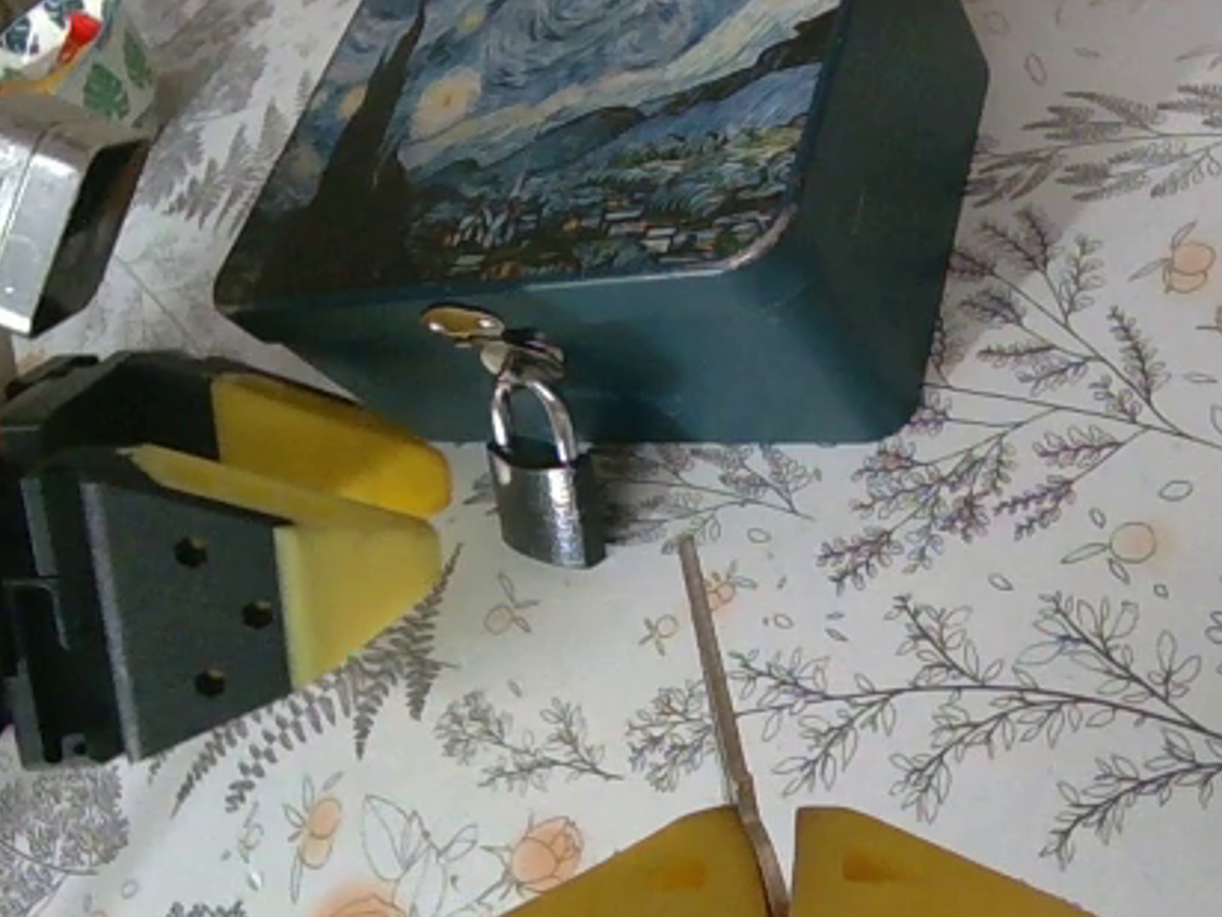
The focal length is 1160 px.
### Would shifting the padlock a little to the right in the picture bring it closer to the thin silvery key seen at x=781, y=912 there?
yes

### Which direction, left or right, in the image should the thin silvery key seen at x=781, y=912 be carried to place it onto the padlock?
left

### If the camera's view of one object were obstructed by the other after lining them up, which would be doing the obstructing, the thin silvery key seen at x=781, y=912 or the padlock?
the thin silvery key

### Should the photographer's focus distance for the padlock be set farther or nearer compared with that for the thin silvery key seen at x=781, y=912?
farther

